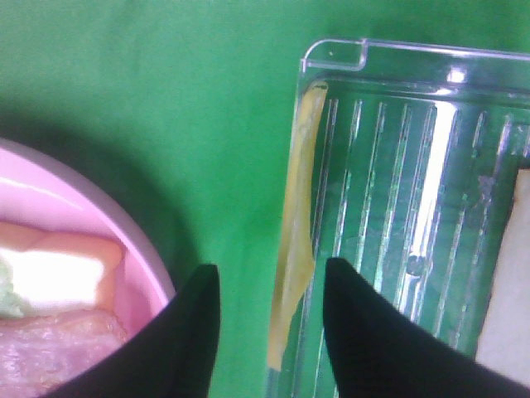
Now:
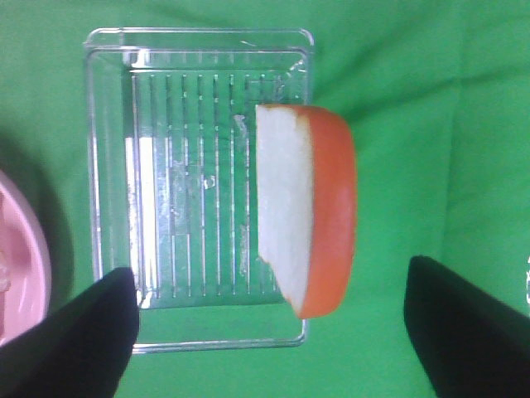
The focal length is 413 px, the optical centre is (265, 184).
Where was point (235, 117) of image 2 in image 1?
[478, 178]
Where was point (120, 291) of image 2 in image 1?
on the gripper
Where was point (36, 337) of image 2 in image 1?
on the gripper
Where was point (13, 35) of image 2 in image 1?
[167, 21]
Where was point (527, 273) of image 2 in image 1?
out of view
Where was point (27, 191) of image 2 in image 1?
[160, 243]
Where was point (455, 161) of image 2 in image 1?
out of view
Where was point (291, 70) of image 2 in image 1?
out of view
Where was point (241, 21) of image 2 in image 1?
[522, 28]
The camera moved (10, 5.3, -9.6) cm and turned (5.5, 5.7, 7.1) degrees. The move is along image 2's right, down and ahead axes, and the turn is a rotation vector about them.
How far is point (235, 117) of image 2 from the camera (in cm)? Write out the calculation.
In image 1: (478, 178)
Lens distortion: small
Without the rotation = (478, 178) rotated by (-5.5, -5.7, -7.1) degrees = (429, 194)
Shift in x = 429 - 235 = 194 px
Pixels from centre = 429 - 265 = 164 px
Depth = (focal length * move right - pixels from centre * move ahead) / shift = (413 * 10 - 164 * (-9.6)) / 194 = (4130 - (-1574.4)) / 194 = 5704.4 / 194 = 29.4 cm
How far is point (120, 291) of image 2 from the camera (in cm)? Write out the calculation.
In image 1: it moves with the camera, so can't triangulate
Depth by eye ≈ 10.7 cm
